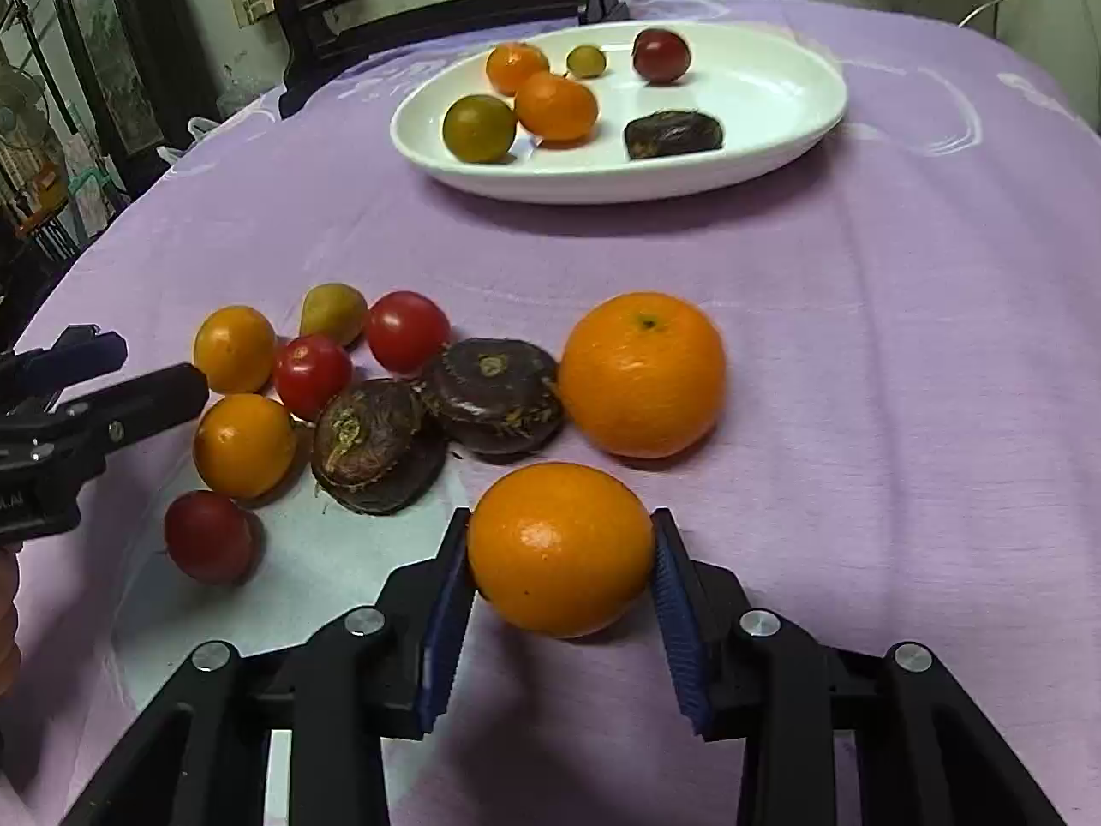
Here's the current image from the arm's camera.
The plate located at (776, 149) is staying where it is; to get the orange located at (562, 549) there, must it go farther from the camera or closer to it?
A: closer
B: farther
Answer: B
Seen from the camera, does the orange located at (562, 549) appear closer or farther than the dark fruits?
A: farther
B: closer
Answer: B
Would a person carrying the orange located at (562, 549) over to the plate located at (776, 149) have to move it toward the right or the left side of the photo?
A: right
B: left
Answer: A
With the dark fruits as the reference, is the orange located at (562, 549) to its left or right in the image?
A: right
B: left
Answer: A
